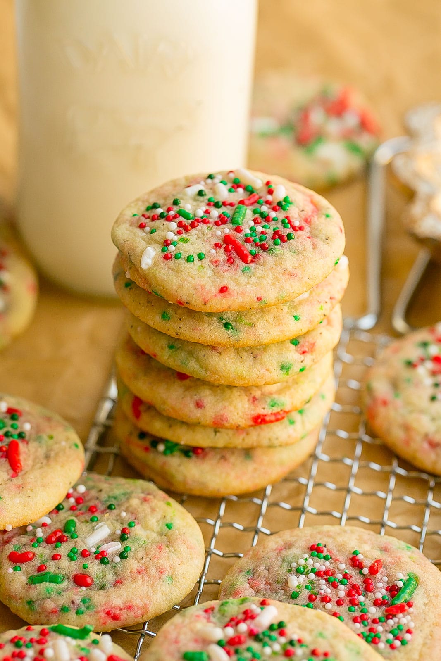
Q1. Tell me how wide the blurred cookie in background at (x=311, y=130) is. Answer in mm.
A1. Approximately 61 millimeters.

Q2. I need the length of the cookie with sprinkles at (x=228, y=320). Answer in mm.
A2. Approximately 61 millimeters.

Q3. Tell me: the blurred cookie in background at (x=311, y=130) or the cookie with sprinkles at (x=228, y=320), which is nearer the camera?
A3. The cookie with sprinkles.

